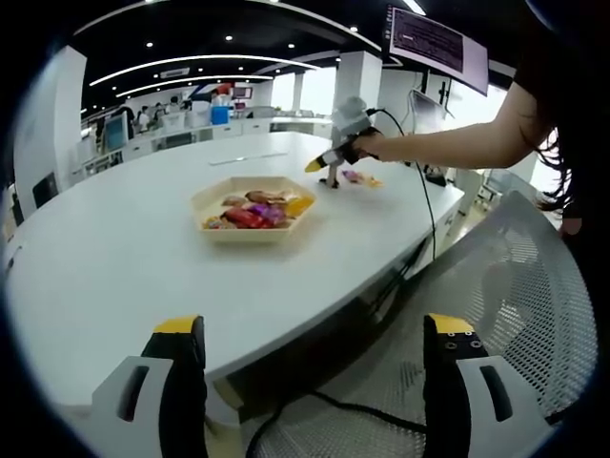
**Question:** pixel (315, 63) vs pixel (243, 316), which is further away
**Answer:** Pixel (315, 63)

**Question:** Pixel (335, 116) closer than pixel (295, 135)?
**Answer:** Yes

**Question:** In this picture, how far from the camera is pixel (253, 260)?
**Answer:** 240 millimeters

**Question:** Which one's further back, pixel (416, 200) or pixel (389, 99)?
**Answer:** Pixel (389, 99)

